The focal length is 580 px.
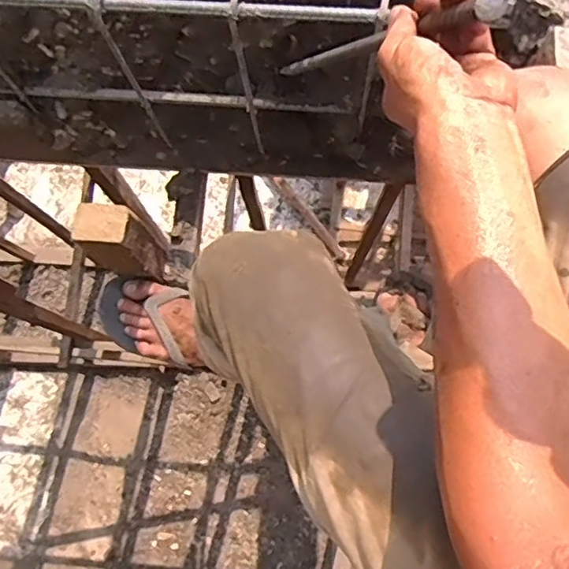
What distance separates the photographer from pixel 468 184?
321 millimetres

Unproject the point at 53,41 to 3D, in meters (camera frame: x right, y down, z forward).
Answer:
(-0.286, -0.302, 0.724)

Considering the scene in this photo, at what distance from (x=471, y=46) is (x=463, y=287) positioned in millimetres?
169

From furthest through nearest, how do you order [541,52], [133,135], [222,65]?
[133,135] → [222,65] → [541,52]

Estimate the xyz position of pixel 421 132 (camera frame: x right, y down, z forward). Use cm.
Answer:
(8.0, -8.8, 33.9)

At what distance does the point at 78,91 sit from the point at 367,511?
664 mm

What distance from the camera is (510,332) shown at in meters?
0.296

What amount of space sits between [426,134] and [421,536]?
0.808 ft

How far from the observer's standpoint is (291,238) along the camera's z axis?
48.8 cm

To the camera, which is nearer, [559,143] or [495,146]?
[495,146]

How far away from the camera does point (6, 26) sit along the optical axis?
694mm

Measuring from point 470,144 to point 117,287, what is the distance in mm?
639

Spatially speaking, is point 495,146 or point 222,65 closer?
point 495,146

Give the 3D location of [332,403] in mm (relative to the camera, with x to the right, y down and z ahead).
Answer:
(34, 82, 404)

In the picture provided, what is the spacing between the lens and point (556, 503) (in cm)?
26.9

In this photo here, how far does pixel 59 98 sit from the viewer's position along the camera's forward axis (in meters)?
0.801

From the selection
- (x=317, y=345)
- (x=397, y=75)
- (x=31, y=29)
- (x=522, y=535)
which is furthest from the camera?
(x=31, y=29)

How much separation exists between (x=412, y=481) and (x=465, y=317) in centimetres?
13.1

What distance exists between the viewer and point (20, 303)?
1.423 m

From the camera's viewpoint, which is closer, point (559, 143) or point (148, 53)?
point (559, 143)

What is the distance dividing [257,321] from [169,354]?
438 mm

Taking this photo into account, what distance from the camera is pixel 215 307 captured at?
0.476 m

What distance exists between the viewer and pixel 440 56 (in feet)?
1.129
